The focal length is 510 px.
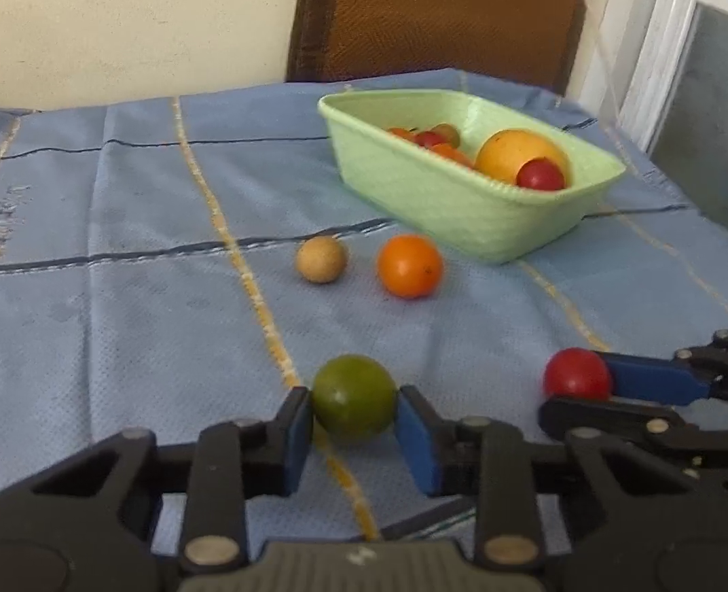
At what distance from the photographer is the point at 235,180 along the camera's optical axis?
1.013 ft

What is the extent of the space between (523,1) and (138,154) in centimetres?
45.4

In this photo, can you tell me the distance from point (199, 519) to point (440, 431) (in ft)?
0.210

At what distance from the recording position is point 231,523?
0.216ft

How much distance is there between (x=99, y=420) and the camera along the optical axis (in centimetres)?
15.2

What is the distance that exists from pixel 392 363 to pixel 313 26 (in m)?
0.366

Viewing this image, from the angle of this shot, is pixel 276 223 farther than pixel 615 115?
No

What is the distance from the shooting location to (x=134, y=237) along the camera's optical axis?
0.239 m

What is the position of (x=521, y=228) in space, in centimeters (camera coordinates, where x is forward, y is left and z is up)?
(25.2, -8.1, 3.5)

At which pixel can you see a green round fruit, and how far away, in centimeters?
[354,405], 14.6 centimeters

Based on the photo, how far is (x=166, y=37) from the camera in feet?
1.293

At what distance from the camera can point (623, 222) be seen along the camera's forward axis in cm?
37.3

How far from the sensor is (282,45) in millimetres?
444

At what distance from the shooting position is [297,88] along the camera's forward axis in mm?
429

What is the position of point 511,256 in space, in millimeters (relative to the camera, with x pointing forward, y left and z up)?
(276, -83, 22)

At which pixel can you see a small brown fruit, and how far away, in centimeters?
(320, 259), 22.6 centimeters

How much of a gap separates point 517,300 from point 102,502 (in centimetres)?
21.9

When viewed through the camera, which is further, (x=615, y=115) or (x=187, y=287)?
(x=615, y=115)

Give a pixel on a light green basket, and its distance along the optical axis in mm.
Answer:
(451, 201), 259 mm

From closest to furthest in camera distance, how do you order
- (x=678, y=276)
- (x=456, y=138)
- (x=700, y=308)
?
1. (x=700, y=308)
2. (x=678, y=276)
3. (x=456, y=138)
